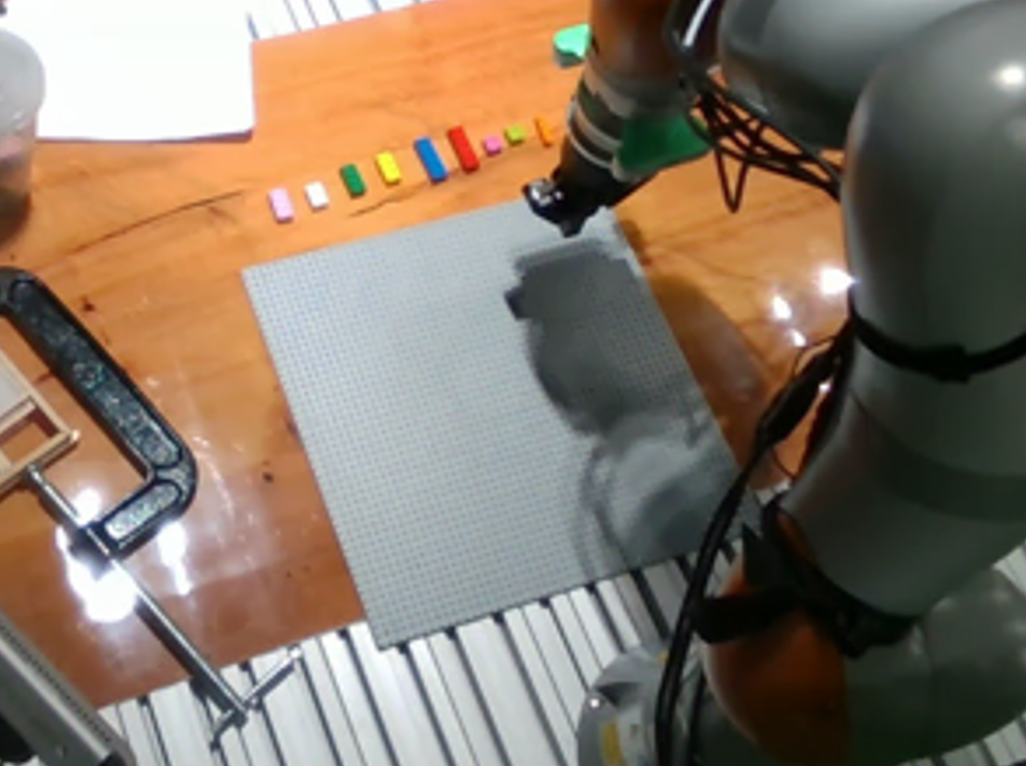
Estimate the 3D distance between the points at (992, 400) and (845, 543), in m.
0.133
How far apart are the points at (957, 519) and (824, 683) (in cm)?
13.4
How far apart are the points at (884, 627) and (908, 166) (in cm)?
30.0
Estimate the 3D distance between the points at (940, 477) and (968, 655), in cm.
16.8
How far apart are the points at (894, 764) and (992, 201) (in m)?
0.394
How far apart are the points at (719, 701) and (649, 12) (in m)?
0.465
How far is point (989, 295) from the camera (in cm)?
78.1
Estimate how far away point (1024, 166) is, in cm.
73.8
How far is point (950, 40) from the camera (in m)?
0.770
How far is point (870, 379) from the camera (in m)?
0.883
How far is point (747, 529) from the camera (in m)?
0.990
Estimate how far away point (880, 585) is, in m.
0.906
